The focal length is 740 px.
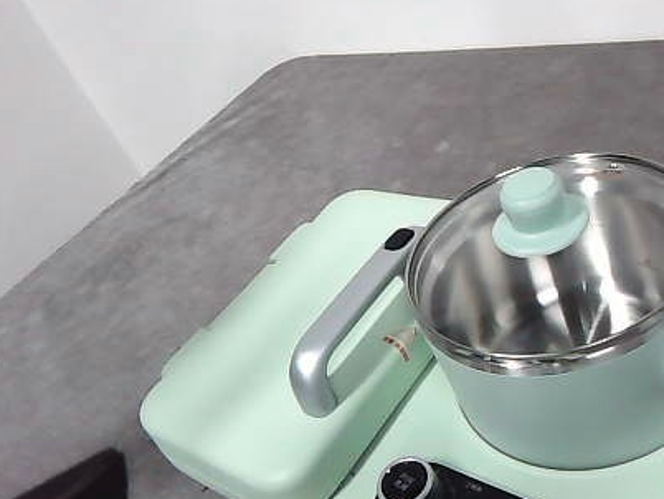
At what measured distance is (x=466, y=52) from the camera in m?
0.93

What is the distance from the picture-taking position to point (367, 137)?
864 mm

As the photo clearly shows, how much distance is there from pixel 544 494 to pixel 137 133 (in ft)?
4.38

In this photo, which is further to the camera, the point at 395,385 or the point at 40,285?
the point at 40,285

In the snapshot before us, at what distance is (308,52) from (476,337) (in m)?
0.79

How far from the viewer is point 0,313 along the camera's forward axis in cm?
89.5

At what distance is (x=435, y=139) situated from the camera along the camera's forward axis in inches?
31.48

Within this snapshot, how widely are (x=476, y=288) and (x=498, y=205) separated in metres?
0.05

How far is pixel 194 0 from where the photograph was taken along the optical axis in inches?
46.15

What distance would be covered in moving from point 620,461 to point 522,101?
498mm

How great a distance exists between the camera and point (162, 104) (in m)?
1.43

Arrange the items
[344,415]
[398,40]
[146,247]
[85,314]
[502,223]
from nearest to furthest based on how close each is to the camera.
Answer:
[502,223], [344,415], [85,314], [146,247], [398,40]

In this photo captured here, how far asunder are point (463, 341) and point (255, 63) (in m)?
0.88

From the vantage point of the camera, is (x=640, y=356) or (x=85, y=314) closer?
(x=640, y=356)

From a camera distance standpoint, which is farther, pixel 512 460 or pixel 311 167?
pixel 311 167

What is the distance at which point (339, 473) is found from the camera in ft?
1.40

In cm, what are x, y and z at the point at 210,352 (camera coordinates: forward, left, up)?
(52.5, 8.4, -7.2)

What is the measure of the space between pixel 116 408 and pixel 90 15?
92.1 cm

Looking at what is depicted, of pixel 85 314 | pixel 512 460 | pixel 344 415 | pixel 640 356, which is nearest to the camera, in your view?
pixel 640 356

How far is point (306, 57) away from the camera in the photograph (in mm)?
1128

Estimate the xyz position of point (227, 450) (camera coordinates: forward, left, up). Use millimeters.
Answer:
(448, 63, -120)

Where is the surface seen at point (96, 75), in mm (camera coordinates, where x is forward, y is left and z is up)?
(1502, 447, 332)

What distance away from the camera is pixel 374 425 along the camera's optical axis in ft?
1.46
